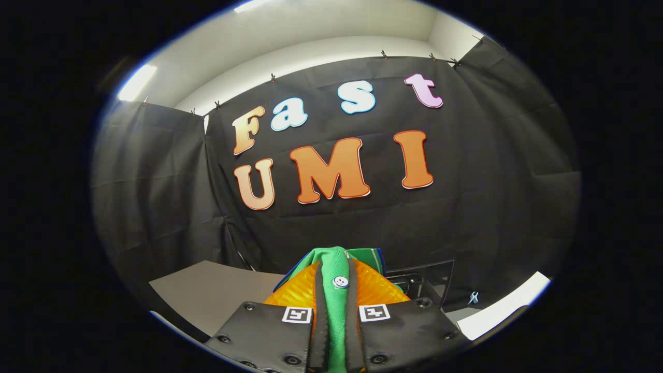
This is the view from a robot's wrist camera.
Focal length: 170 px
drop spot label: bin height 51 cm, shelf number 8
Taking the small square black-and-white marker tag at (374, 312) as the reference, how far behind it is point (289, 291) in depth, in meters? Answer: Around 0.025 metres deeper.
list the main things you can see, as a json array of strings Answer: ["gripper", "green fabric", "black curtain", "cutout letters", "marker tags", "ceiling lights"]
Judging by depth only, is point (455, 117) nearer to the viewer than point (196, 205)? Write 1 for yes and 0 for no. Answer: 1
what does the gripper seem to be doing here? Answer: holding some green fabric
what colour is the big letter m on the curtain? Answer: orange
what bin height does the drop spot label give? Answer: 51 cm
